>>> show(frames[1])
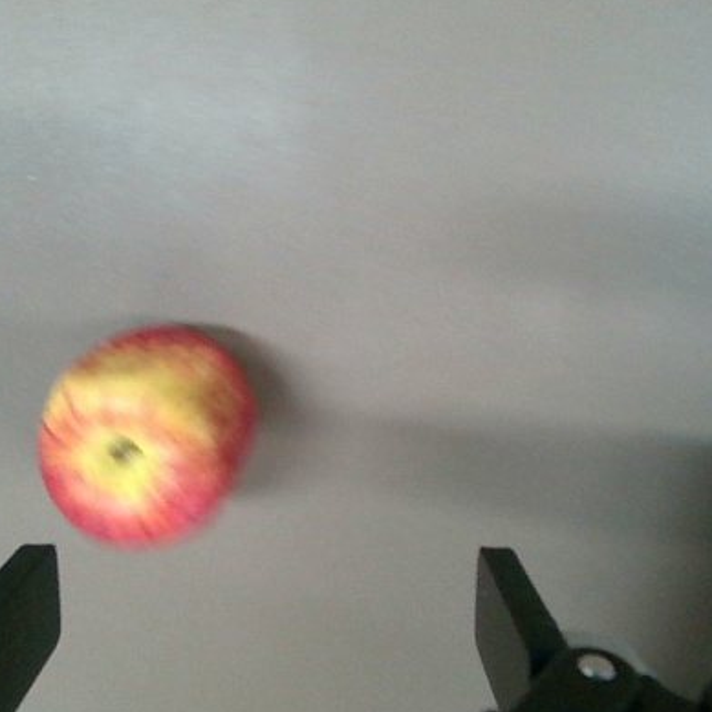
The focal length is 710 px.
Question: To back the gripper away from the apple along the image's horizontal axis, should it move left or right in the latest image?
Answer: right

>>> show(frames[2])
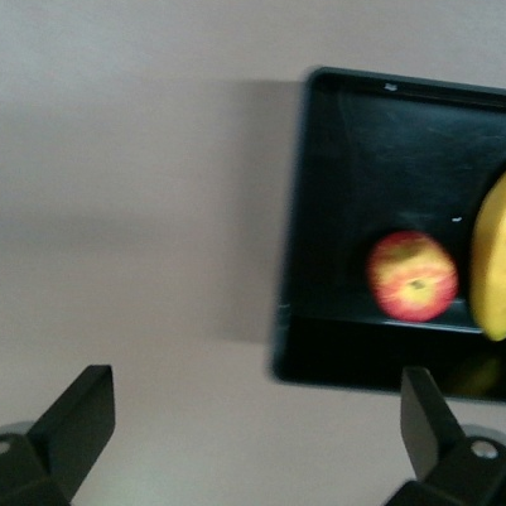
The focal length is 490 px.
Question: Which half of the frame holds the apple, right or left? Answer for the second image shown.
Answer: right

